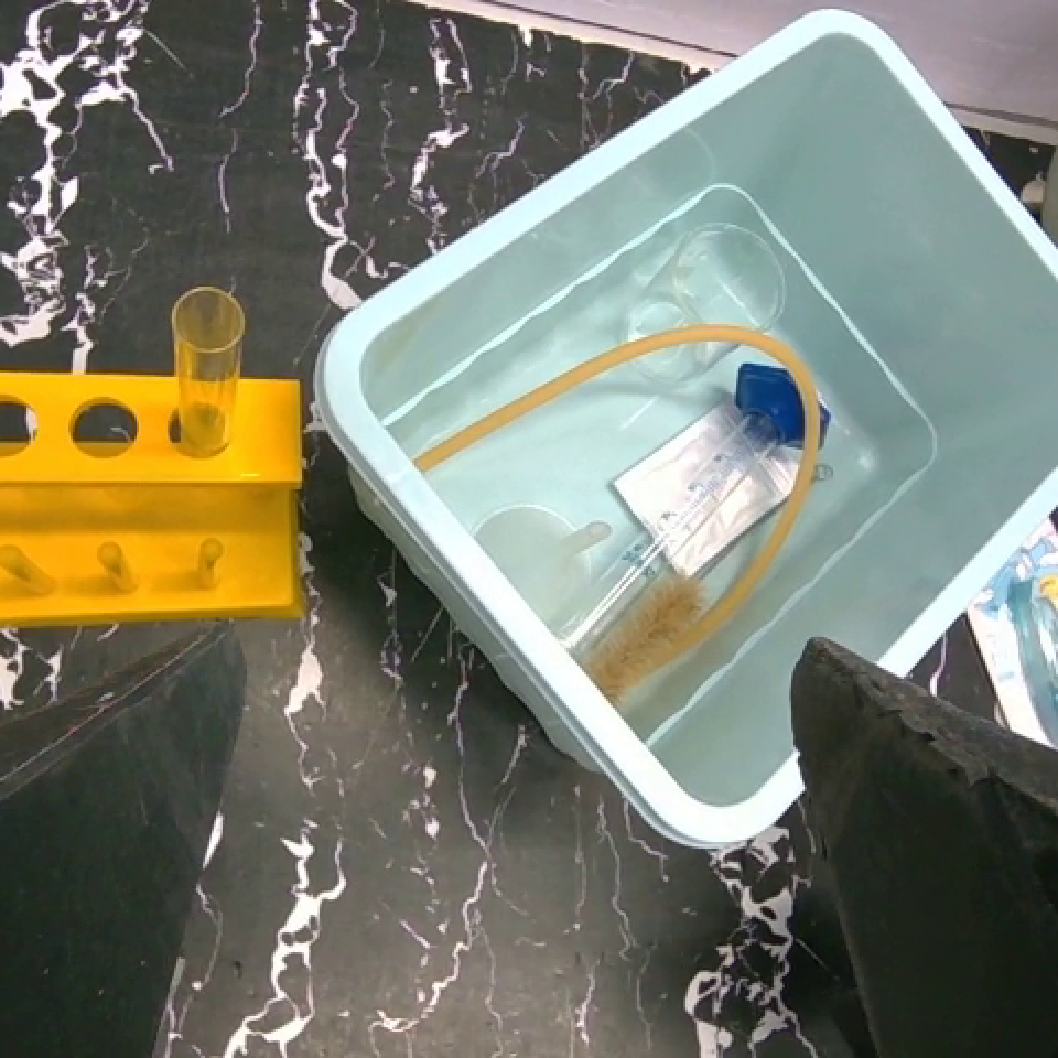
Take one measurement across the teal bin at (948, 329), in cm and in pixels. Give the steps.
Actual size ≈ 21.0 cm
Opposite edges: (551, 179), (927, 646)
Size in the image = sqrt((927 - 551)^2 + (646 - 179)^2) = 600 px
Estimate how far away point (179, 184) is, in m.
0.443
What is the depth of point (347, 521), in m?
0.434
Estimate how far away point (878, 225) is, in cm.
43.8
